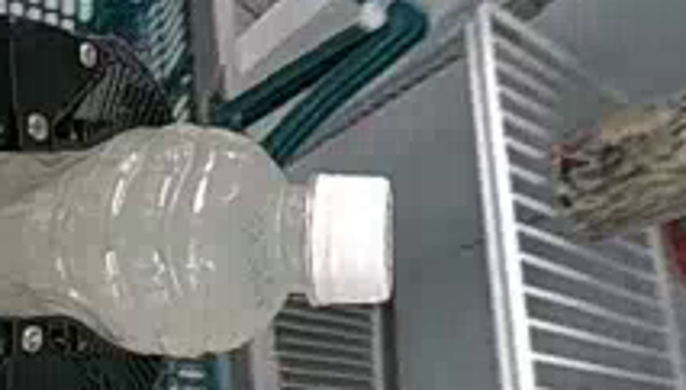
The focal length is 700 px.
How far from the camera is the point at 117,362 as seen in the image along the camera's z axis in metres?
0.167

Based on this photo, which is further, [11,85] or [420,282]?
[420,282]

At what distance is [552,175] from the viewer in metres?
0.379

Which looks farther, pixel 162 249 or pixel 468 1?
pixel 468 1

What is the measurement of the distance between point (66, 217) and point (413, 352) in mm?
757

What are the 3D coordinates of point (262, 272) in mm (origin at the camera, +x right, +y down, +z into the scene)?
(-18, 17, 157)

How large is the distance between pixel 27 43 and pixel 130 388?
82mm

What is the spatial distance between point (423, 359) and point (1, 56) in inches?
30.14

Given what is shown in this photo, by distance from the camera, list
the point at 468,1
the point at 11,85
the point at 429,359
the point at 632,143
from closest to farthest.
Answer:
the point at 11,85 → the point at 632,143 → the point at 468,1 → the point at 429,359

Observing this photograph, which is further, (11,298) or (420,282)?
(420,282)

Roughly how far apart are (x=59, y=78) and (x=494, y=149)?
0.803 ft

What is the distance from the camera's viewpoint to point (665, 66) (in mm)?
483

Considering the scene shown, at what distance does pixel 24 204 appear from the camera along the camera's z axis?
155 mm

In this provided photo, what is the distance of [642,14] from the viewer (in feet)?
1.431

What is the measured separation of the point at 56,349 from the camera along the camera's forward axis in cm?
15.5

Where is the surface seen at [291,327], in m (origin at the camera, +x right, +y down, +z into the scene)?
(-0.060, 0.158, 0.834)

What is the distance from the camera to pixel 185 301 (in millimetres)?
152

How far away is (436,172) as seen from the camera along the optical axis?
2.061ft

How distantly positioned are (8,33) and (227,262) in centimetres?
6.2

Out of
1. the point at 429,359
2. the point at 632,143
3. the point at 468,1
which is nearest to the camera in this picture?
the point at 632,143

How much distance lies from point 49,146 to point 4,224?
0.019 metres

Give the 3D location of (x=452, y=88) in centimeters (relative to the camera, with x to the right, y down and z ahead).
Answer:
(8.0, -7.7, 50.6)

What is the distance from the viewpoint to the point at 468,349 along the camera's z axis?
2.626ft
